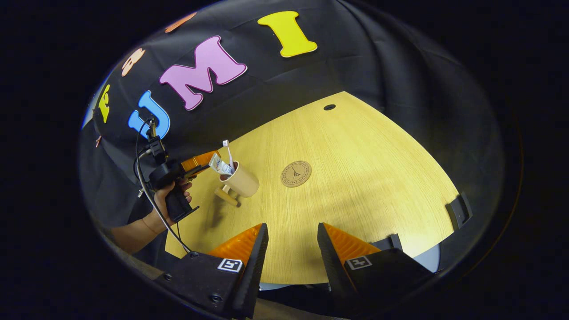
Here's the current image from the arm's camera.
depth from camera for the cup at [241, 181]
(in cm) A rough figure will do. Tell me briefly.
35 cm from the camera.
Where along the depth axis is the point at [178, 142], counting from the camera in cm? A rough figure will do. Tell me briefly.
Roughly 70 cm from the viewpoint.
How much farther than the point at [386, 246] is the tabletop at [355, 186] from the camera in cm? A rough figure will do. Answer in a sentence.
The tabletop at [355, 186] is 12 cm farther back.
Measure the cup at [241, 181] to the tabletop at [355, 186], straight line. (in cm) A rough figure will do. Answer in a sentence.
It's about 27 cm.
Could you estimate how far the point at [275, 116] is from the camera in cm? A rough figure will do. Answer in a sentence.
That's 70 cm.
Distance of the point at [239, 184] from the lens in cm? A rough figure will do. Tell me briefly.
Around 35 cm.
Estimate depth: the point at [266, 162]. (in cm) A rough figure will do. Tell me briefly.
Somewhere near 47 cm.
